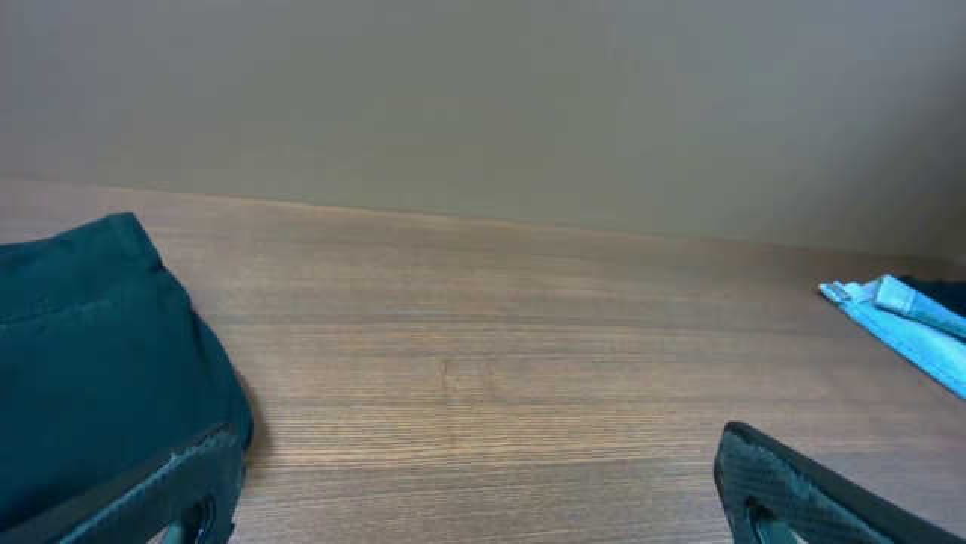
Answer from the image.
Input: How far is the black garment at (118, 383) from my fingertips?
Output: 253mm
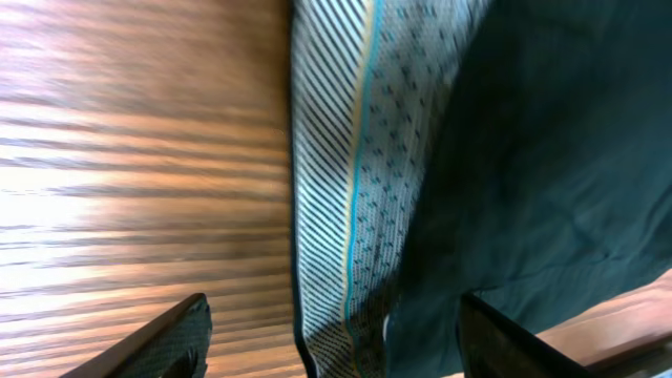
Input: How far is the black garment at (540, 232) from my fingertips?
Output: 124mm
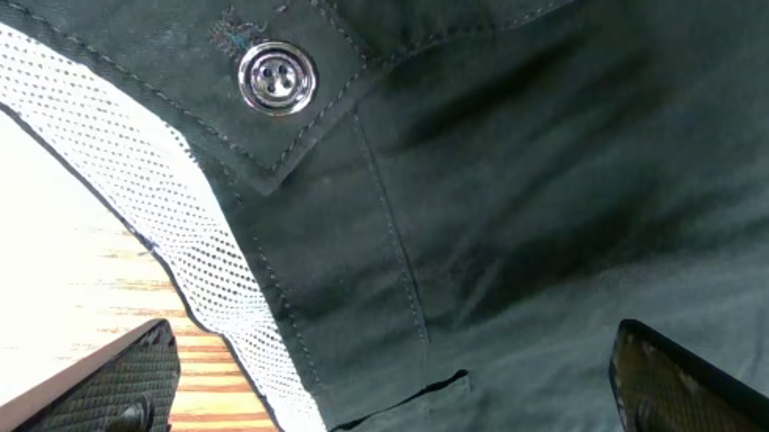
Input: How far is the metal button from my fingertips?
Output: 60mm
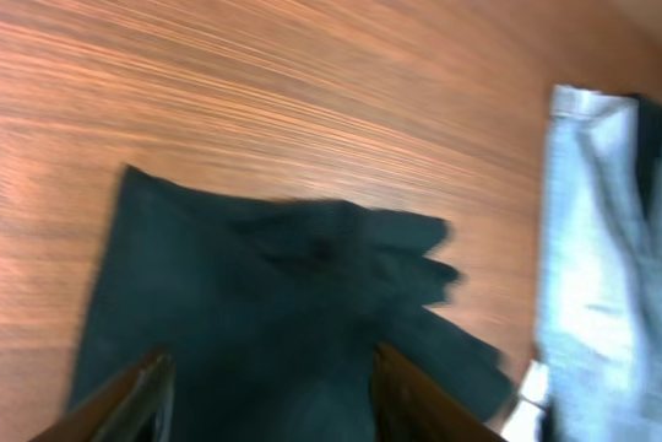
Input: How far is the black garment at (270, 286) from my fingertips?
Output: 154mm
